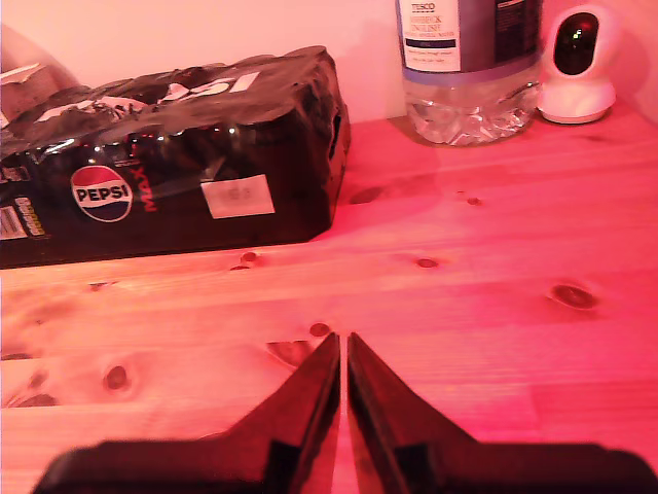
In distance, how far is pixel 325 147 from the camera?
447 mm

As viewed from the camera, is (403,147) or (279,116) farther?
(403,147)

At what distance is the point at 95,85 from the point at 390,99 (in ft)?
1.38

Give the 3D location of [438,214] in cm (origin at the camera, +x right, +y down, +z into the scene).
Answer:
(9.6, -3.3, 43.3)

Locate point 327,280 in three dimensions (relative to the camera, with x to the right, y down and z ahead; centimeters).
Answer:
(-0.7, 2.6, 38.5)

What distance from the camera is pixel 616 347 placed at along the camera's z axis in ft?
0.92

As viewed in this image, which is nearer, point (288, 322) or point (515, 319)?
point (515, 319)

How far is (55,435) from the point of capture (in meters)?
0.31

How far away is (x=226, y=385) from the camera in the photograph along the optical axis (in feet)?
1.03

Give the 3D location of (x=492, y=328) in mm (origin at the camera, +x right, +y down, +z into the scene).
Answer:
(104, 53, 310)

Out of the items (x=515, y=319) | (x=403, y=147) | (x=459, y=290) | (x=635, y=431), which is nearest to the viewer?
(x=635, y=431)

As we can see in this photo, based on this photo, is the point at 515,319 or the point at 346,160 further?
the point at 346,160

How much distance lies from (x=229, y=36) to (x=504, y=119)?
1.185 ft

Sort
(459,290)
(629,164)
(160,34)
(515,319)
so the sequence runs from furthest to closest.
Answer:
(160,34) > (629,164) > (459,290) > (515,319)

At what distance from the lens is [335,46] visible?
601 mm

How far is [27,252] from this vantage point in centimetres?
48.7

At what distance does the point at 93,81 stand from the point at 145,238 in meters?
0.35

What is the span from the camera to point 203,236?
445 mm

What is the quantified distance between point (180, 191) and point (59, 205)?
0.13 meters

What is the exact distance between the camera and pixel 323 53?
1.789ft

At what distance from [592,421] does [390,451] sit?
0.722ft

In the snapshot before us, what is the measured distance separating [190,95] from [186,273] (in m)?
0.20

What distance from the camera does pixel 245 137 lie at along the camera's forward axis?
1.273 ft
